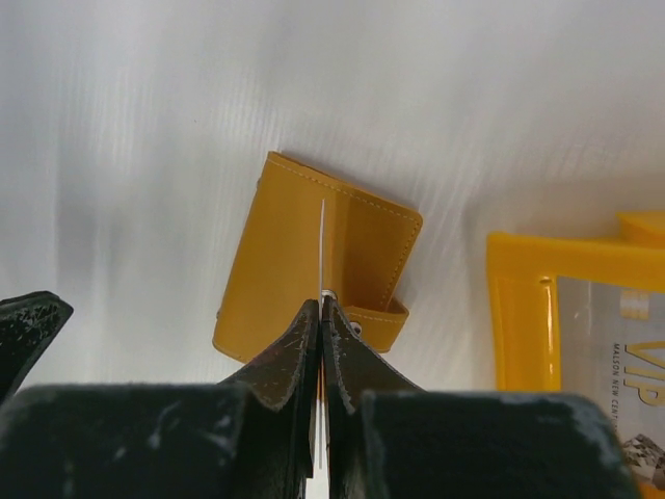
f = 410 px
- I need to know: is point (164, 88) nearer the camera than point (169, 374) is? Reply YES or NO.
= YES
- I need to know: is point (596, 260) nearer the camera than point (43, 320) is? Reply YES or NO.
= YES
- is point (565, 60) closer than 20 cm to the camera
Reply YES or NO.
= YES
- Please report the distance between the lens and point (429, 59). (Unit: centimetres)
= 16.6
